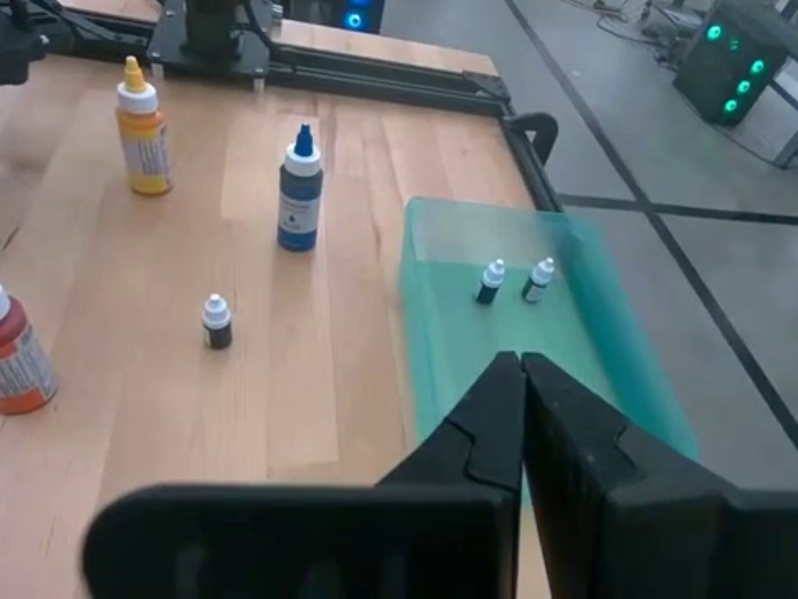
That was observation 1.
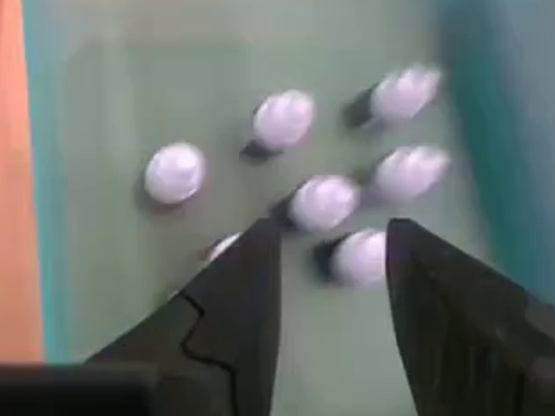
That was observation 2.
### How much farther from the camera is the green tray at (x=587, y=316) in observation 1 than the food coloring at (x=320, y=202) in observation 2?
0.320 m

